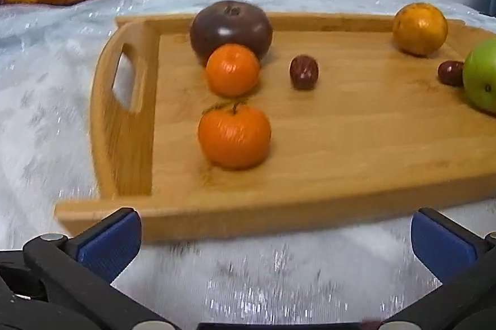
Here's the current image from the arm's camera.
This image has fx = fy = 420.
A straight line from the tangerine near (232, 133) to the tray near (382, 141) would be 101 mm long.
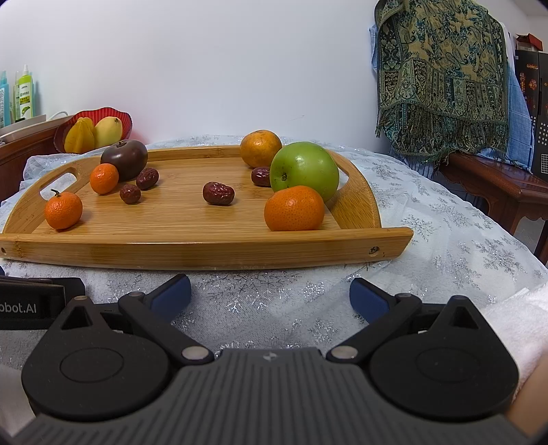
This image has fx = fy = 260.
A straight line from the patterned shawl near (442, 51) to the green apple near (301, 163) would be 742 mm long.
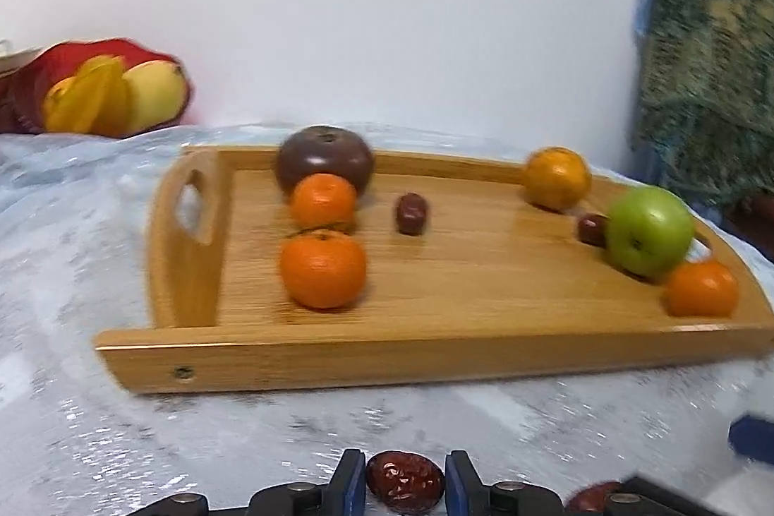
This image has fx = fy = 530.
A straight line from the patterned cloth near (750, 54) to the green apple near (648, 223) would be 710 mm long.
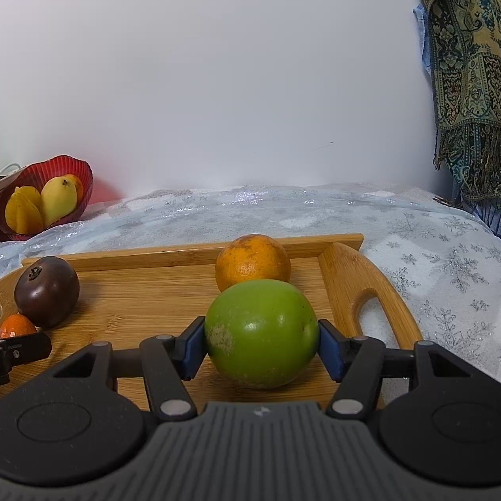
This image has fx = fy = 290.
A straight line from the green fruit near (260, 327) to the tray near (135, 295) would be 162 mm long.
